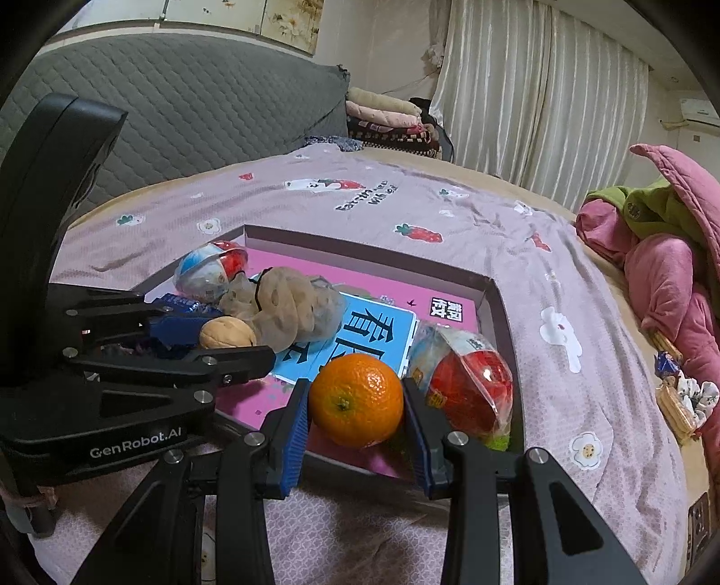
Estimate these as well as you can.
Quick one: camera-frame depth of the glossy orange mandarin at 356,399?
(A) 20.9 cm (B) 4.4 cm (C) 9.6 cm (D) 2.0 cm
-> (C) 9.6 cm
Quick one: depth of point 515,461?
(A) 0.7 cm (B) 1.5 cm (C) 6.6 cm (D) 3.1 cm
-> (C) 6.6 cm
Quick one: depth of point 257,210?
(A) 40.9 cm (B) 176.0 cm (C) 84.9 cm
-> (A) 40.9 cm
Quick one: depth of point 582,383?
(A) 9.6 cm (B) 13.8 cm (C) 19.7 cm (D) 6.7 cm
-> (C) 19.7 cm
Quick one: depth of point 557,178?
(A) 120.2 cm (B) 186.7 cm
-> (B) 186.7 cm
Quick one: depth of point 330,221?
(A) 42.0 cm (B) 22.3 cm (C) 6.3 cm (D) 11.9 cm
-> (A) 42.0 cm
